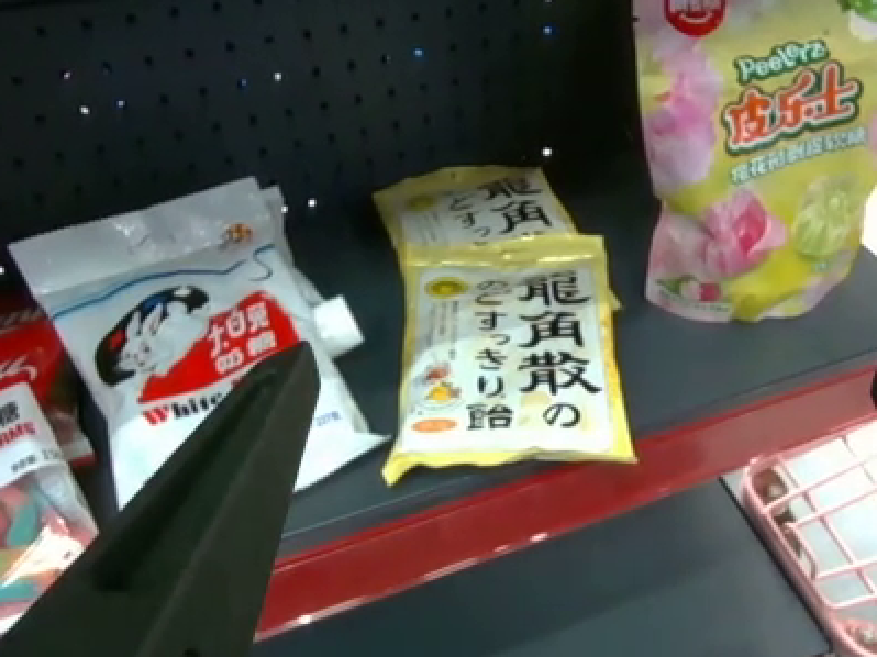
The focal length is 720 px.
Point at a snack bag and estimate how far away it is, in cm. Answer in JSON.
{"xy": [511, 379], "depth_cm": 40.2}
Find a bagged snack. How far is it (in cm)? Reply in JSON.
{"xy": [163, 288], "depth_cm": 41.4}
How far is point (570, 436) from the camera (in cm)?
37.9
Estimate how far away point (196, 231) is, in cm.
44.3
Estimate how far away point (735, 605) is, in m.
0.77
